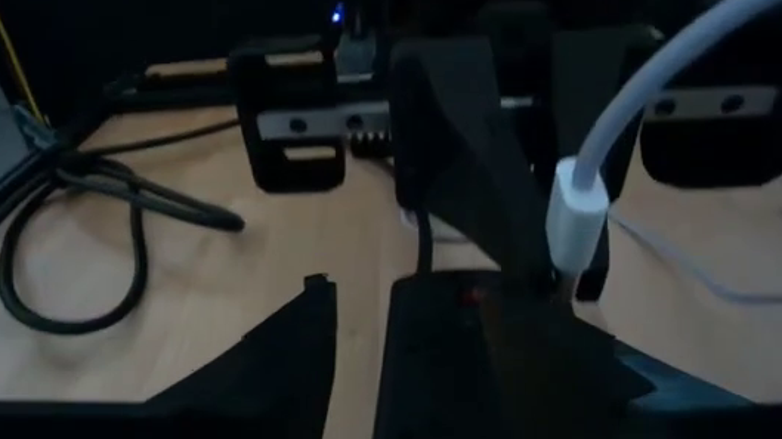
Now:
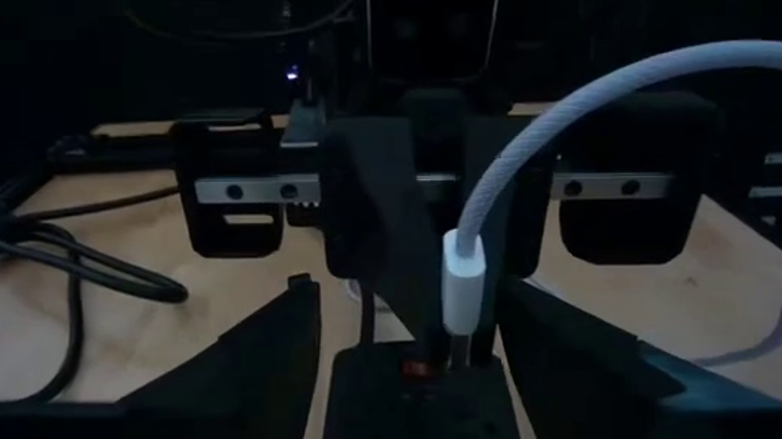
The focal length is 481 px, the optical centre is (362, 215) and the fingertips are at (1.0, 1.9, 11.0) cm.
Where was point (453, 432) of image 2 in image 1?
[520, 358]
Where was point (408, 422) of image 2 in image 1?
[469, 347]
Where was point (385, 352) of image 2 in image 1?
[444, 281]
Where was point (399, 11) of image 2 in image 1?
out of view
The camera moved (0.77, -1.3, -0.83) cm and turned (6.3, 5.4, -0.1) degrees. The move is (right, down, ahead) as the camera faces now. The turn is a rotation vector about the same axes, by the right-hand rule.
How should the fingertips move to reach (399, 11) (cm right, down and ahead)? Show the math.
Same point in image 1: out of view, so can't triangulate
Estimated depth ≈ 16.5 cm
Right of the camera = (x − centre x) × depth / focal length = (399 − 362) × 16.5 / 481 = 1.3 cm
Down from the camera = (y − centre y) × depth / focal length = (11 − 215) × 16.5 / 481 = -7.0 cm
Offset = (right, down, depth) − fingertips = (1.3, -7.0, 16.5) − (1.0, 1.9, 11.0) = (0.3, -8.9, 5.5) cm
Between the fingers? no
